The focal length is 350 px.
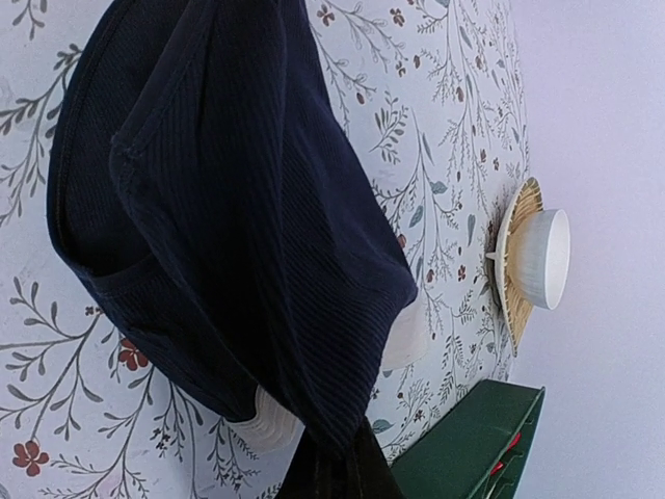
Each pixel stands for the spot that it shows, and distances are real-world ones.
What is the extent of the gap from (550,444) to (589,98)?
0.555 meters

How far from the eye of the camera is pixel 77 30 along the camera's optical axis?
9.7 centimetres

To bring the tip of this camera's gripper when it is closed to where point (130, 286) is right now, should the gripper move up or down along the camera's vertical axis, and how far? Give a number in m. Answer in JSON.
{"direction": "up", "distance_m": 0.037}

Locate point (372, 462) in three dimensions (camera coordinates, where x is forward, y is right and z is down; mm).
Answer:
(67, 8, 46)

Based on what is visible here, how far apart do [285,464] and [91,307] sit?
0.500 feet

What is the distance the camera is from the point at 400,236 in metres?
0.250

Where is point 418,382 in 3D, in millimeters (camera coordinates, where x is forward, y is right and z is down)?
(292, 74, 119)

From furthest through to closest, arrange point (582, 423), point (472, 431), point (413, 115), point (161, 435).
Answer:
point (582, 423) > point (472, 431) > point (413, 115) > point (161, 435)

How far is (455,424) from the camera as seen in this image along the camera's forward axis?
322 mm

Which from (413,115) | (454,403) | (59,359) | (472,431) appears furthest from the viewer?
(454,403)

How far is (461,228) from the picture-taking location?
0.317m

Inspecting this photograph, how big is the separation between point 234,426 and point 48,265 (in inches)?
4.32

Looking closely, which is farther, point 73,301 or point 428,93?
point 428,93

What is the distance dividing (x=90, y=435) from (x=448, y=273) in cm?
29.0

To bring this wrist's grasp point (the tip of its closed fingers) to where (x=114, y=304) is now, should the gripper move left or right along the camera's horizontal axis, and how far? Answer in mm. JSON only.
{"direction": "left", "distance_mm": 86}

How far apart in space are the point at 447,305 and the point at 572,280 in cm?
27.3

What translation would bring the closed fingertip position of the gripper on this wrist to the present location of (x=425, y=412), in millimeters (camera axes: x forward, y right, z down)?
(217, 87, 108)

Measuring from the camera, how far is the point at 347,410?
0.083m

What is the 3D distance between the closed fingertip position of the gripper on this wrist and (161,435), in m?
0.103

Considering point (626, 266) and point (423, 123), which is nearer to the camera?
point (423, 123)

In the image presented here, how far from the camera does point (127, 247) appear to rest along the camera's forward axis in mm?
120

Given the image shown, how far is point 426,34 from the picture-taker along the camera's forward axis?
257mm

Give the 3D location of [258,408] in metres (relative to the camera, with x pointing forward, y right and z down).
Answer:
(0.147, -0.034, 0.073)

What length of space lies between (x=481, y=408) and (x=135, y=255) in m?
0.368

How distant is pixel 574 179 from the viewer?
417 millimetres

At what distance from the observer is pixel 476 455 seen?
266 millimetres
